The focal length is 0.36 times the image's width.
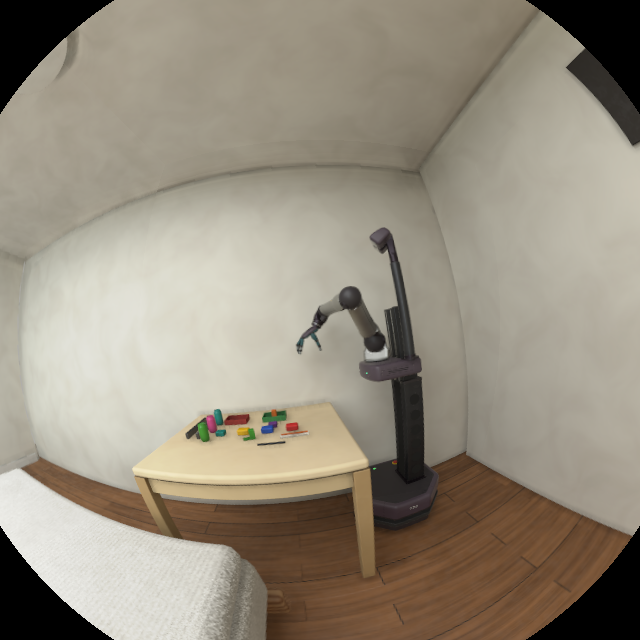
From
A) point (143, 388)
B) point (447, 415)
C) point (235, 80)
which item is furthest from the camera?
point (447, 415)

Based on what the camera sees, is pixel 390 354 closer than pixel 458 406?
Yes

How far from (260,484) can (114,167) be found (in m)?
2.173

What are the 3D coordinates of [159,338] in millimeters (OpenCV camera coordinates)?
(-1125, 130, 1332)

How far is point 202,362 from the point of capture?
1358mm

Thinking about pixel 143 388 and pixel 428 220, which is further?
pixel 428 220

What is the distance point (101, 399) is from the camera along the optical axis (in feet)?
3.934

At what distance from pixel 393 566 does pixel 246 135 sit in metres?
2.672

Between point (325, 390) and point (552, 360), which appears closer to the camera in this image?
point (552, 360)

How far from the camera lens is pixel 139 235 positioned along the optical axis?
1.373 metres

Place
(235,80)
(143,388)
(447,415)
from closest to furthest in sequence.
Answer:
(235,80) < (143,388) < (447,415)

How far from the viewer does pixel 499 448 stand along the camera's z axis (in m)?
1.094

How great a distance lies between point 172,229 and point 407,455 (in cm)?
221.1

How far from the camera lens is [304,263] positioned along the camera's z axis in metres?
1.502

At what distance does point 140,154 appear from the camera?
0.956 metres

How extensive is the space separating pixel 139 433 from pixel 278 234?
1.858m

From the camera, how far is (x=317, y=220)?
5.070 ft

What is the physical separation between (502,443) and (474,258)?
4.361 ft

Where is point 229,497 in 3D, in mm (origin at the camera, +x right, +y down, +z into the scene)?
(-316, 620, 588)

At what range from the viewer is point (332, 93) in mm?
893

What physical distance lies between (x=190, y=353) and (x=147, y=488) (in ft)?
3.117

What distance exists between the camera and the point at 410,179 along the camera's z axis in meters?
1.699

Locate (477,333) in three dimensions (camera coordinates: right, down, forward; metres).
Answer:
(1.139, 0.098, 1.387)
